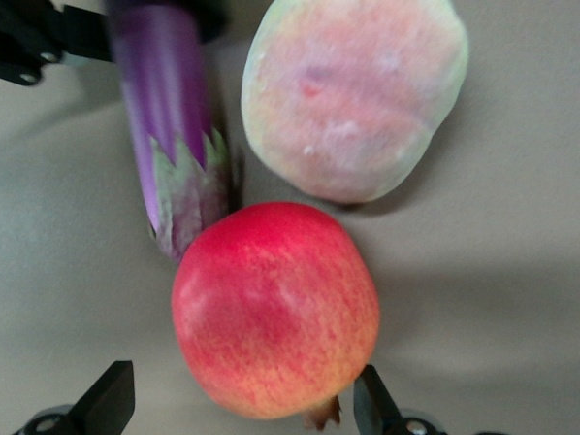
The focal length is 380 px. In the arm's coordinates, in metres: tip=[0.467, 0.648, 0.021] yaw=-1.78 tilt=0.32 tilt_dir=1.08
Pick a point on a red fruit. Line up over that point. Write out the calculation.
Red fruit: pixel (274, 306)
Spot straight below the gripper: (247, 371)
Error right in the picture: about 0.025 m
Error up in the picture: about 0.039 m
Picture right, in the arm's axes = (cos(yaw), sin(yaw)) = (cos(-1.78), sin(-1.78)) = (-0.208, -0.978)
Picture up, in the arm's axes = (-sin(yaw), cos(yaw)) = (0.978, -0.208)
Move = error right * picture right + error up * picture up = 0.025 * (-0.208, -0.978) + 0.039 * (0.978, -0.208) = (0.033, -0.033) m
Goal = tip + move = (0.467, 0.648) + (0.033, -0.033) = (0.500, 0.615) m
Distance to move = sqrt(0.033^2 + (-0.033)^2) = 0.047 m
Lined up already (within 0.02 m)? 0.047 >= 0.02, so no
